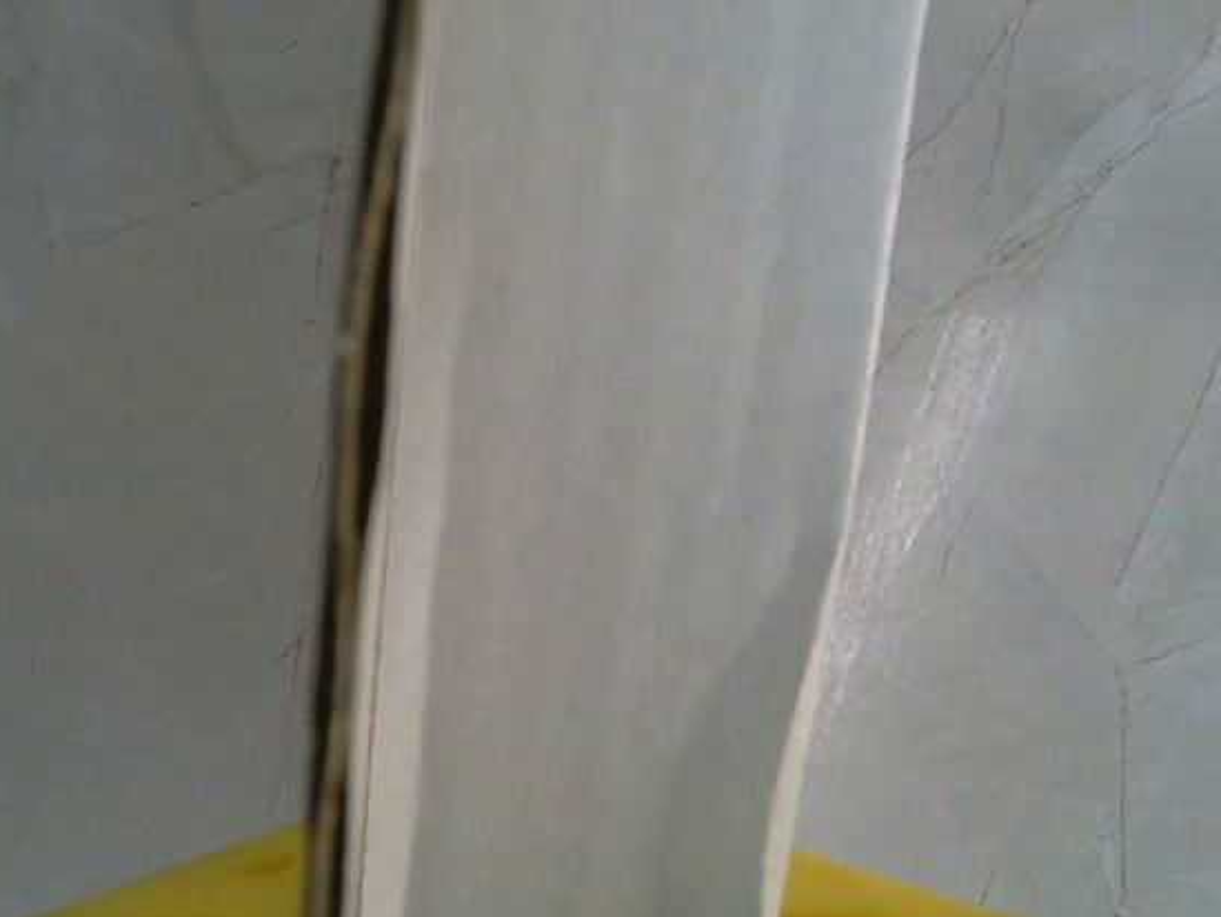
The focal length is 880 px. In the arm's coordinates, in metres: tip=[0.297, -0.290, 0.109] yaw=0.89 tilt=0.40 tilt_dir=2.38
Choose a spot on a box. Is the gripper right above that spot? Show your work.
Box: at (622, 511)
Going straight down, the gripper lands at: (486, 682)
Error right in the image ~ 0.006 m
Error up in the image ~ 0.038 m
Image right, in the arm's axes = (cos(yaw), sin(yaw)) = (cos(0.89), sin(0.89)) = (0.629, 0.777)
Image up, in the arm's axes = (-sin(yaw), cos(yaw)) = (-0.777, 0.629)
Move = error right * image right + error up * image up = 0.006 * (0.629, 0.777) + 0.038 * (-0.777, 0.629) = (-0.026, 0.029) m
Goal = tip + move = (0.297, -0.290) + (-0.026, 0.029) = (0.271, -0.261) m
Length of the move = sqrt((-0.026)**2 + 0.029**2) = 0.039 m
Lined up (within 0.02 m)? 0.039 >= 0.02, so no
